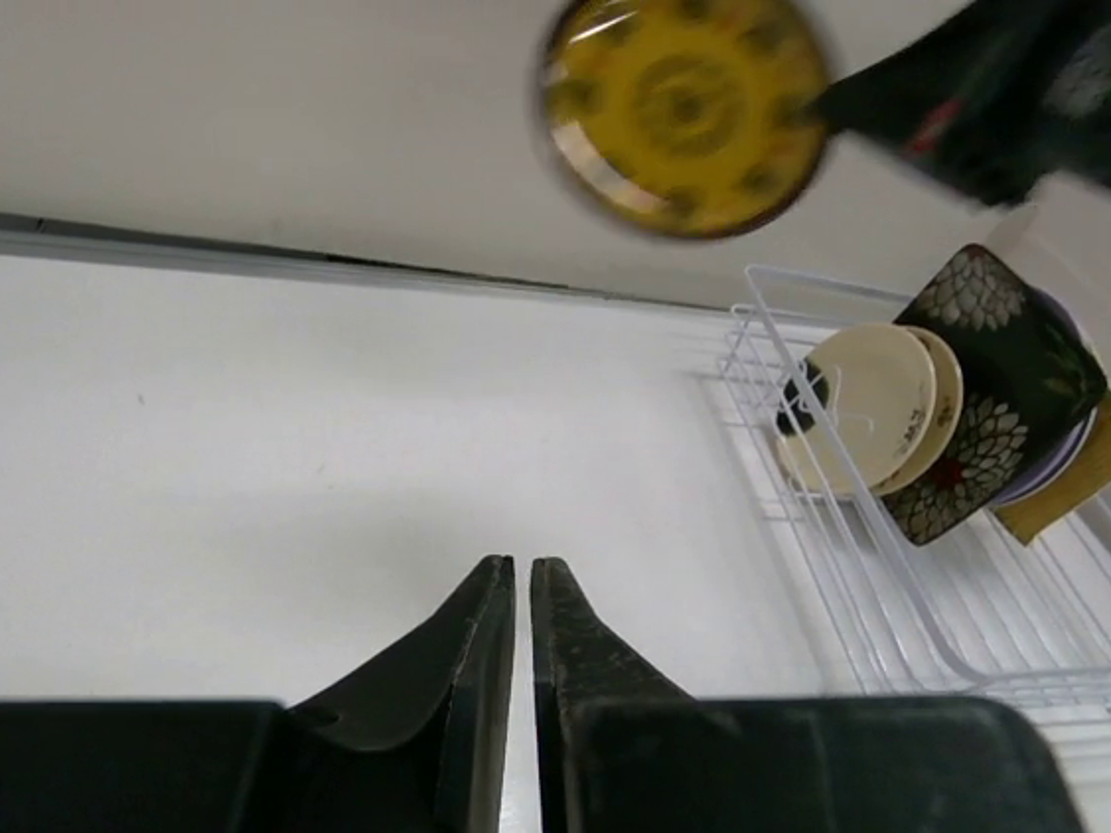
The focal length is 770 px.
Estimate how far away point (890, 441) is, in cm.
60.8
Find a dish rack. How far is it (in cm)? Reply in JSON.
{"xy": [1038, 626], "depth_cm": 64.9}
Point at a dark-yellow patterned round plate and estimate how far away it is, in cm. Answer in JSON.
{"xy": [683, 119], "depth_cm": 36.2}
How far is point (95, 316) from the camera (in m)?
0.556
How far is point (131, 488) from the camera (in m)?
0.470
